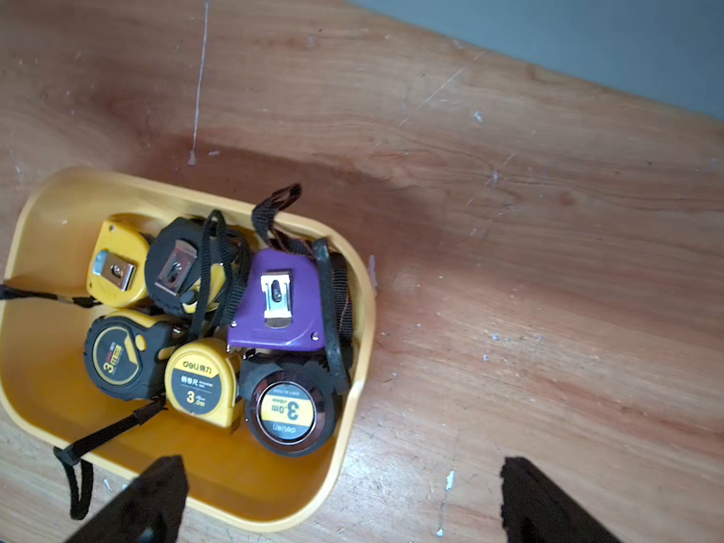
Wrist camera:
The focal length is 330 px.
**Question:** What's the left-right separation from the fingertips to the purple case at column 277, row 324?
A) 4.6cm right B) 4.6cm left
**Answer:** B) 4.6cm left

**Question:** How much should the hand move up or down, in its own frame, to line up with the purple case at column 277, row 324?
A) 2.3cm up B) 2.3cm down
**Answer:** B) 2.3cm down

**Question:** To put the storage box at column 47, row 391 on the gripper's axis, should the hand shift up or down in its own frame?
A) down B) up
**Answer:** A) down

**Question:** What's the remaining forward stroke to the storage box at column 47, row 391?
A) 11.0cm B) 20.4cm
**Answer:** A) 11.0cm

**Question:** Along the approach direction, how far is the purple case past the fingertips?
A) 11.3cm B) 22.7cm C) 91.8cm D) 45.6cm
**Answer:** A) 11.3cm

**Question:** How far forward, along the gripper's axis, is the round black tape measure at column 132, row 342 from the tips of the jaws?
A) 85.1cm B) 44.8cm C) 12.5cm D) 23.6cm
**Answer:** C) 12.5cm

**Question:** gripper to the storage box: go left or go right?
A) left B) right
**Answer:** A) left

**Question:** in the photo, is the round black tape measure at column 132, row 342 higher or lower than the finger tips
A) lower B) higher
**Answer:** B) higher

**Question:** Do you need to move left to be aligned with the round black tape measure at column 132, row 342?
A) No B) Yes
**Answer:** B) Yes

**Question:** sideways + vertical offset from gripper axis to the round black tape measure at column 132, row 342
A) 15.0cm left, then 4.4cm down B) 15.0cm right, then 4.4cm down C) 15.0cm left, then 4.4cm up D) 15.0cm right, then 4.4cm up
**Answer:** A) 15.0cm left, then 4.4cm down

